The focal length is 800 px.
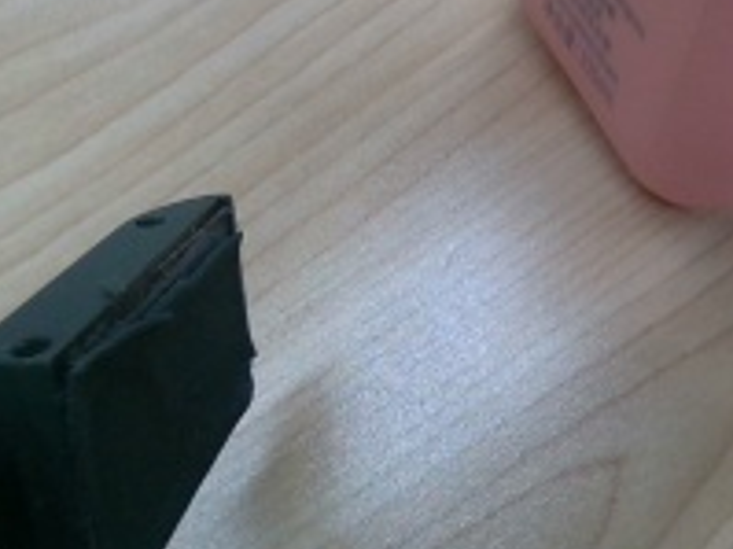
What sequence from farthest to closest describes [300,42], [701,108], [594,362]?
[300,42] > [594,362] > [701,108]

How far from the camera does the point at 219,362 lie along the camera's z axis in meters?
0.094

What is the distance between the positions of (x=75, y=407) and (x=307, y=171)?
76 mm

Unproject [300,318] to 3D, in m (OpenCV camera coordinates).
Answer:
(-0.010, 0.007, 0.129)

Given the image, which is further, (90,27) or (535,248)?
(90,27)

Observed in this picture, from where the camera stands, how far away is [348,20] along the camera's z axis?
15.4 cm

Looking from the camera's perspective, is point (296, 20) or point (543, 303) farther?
point (296, 20)

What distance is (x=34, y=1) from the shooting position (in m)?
0.163

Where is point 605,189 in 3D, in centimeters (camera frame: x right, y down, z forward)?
(4.1, -1.4, 13.2)

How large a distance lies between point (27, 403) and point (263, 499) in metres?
0.053

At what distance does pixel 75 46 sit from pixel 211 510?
0.090 meters

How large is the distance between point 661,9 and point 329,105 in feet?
0.218

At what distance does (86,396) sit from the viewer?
0.071m

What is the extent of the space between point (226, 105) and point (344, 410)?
2.39 inches

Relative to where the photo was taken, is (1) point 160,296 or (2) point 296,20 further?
(2) point 296,20

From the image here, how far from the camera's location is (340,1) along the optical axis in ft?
0.512

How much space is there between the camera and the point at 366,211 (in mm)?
136

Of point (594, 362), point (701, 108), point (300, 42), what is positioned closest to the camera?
point (701, 108)

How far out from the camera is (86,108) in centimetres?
15.1

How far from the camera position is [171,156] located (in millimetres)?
145

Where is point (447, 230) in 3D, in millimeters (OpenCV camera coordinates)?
(14, -7, 132)

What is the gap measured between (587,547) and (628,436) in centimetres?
1.7

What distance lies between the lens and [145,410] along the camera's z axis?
8.0 cm
